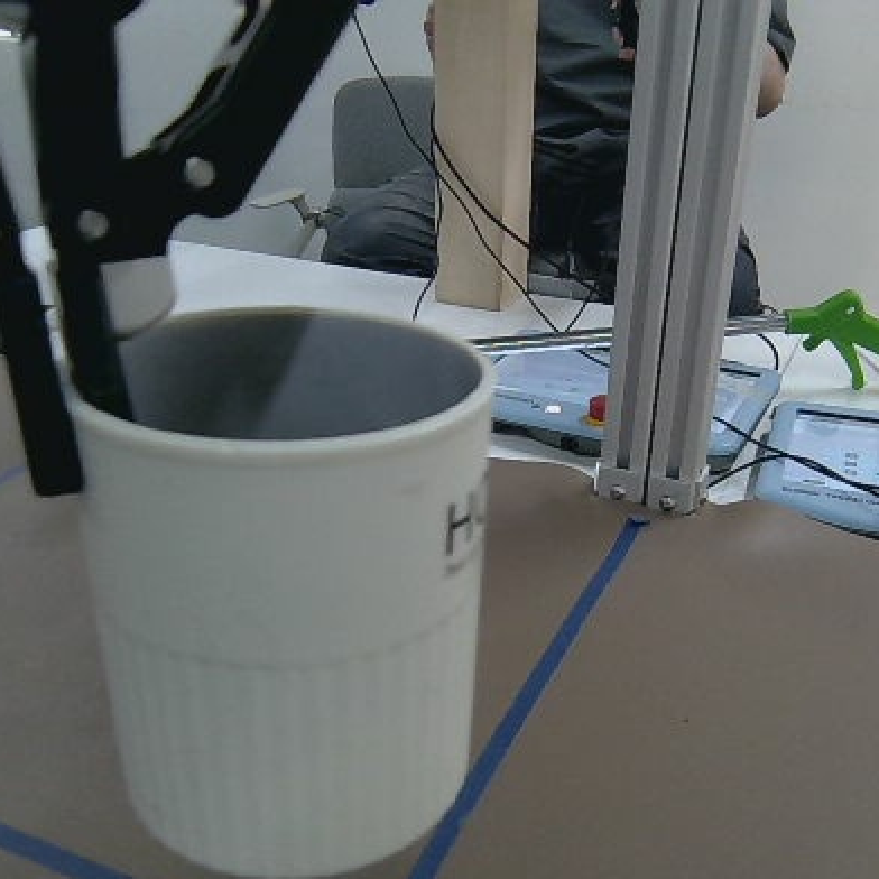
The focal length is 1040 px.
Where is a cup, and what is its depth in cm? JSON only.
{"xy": [283, 516], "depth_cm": 20.0}
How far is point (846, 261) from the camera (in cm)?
236.9
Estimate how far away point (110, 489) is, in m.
0.207
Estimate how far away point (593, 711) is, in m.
0.493
